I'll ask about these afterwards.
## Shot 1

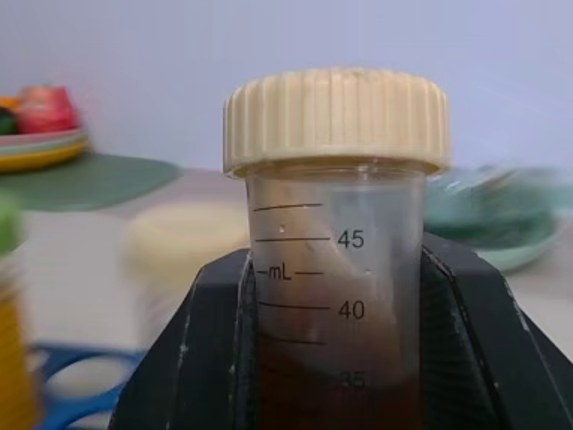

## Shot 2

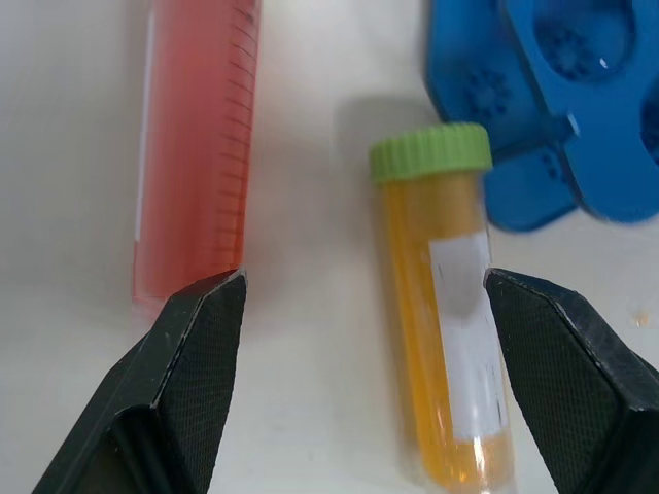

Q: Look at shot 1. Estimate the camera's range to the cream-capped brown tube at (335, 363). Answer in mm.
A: approximately 81 mm
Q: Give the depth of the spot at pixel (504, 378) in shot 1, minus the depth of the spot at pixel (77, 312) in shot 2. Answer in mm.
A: -49 mm
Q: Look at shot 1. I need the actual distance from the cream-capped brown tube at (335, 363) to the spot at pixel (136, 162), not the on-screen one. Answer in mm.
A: approximately 666 mm
